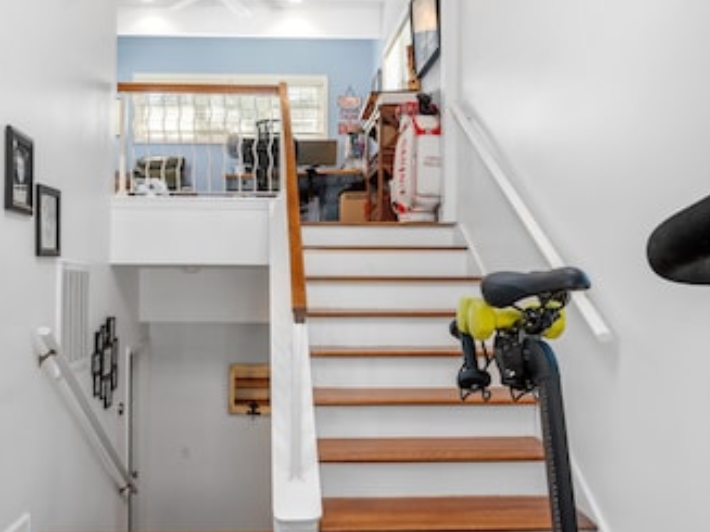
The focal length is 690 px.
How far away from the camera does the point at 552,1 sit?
311 cm

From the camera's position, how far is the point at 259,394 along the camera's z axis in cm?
666

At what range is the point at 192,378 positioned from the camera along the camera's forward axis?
6563 mm

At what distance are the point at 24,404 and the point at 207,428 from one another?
13.2 feet

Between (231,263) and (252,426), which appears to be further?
(252,426)

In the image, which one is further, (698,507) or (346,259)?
(346,259)

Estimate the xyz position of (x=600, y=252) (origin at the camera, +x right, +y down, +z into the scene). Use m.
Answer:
(0.88, -0.04, 2.59)

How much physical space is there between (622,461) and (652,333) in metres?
0.49

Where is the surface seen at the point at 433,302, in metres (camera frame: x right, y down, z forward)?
(0.42, 0.21, 3.90)

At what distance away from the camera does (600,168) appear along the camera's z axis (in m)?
2.60

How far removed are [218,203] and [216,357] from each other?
2363 millimetres

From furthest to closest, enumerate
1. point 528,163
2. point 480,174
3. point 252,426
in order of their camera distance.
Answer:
point 252,426, point 480,174, point 528,163

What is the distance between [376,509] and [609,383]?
0.96m

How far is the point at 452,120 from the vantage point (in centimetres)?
492

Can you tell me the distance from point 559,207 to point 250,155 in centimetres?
421

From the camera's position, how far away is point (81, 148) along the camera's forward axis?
12.0 ft

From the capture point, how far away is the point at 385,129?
5834 millimetres

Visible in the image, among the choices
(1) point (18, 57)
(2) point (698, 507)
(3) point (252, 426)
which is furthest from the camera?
(3) point (252, 426)

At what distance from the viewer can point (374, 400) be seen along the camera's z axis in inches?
119

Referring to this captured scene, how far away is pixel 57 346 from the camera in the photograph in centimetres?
299

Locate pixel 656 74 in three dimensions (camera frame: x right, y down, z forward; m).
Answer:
(0.92, -0.59, 2.25)

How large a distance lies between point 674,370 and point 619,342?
31 centimetres

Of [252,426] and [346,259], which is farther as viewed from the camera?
[252,426]
